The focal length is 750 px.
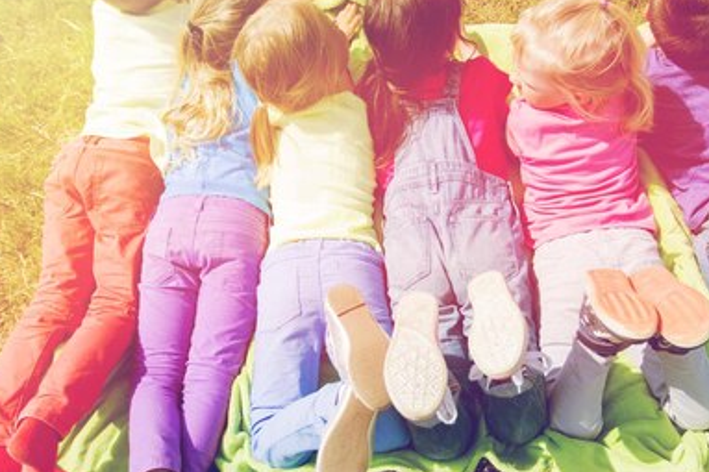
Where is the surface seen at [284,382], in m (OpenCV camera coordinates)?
(-0.24, 0.51, 2.61)

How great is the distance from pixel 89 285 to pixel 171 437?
0.82m

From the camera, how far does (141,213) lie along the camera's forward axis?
3.17 m

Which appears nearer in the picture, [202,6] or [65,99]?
[202,6]

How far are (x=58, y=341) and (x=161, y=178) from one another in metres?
0.83

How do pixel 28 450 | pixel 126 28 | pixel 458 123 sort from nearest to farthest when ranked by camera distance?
pixel 28 450 < pixel 458 123 < pixel 126 28

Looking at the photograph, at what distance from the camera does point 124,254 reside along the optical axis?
304 centimetres

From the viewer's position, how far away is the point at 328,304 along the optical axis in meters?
2.35

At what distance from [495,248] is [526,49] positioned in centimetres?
78

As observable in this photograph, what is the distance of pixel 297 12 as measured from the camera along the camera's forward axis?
111 inches

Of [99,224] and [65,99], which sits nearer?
[99,224]

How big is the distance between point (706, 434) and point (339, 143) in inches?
68.4

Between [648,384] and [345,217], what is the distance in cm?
130

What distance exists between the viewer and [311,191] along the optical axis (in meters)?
2.90

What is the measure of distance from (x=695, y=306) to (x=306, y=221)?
143 centimetres

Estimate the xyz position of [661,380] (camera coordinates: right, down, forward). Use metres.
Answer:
(1.11, 0.52, 2.60)

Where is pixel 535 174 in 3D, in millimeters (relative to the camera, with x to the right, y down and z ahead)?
(725, -244, 2948)

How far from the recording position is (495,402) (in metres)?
2.49

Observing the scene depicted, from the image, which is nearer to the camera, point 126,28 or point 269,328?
point 269,328

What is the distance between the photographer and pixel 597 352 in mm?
2225

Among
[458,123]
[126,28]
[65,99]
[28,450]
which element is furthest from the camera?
[65,99]

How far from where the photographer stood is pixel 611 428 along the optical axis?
2.63 metres

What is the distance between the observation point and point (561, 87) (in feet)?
8.95
